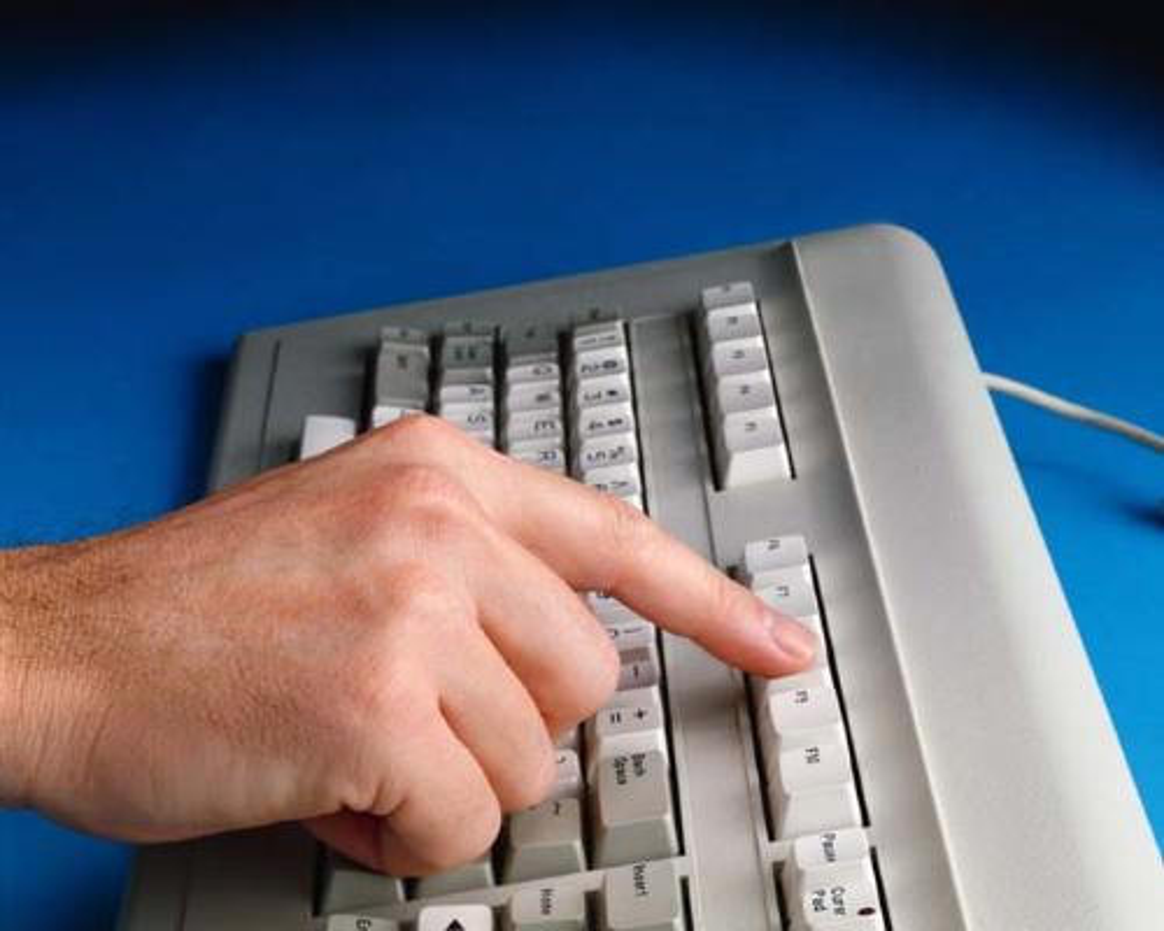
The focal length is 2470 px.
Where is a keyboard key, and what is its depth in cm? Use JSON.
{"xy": [632, 811], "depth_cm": 53.0}
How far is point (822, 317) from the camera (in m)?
0.647
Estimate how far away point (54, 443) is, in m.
0.737
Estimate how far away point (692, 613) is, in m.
0.551
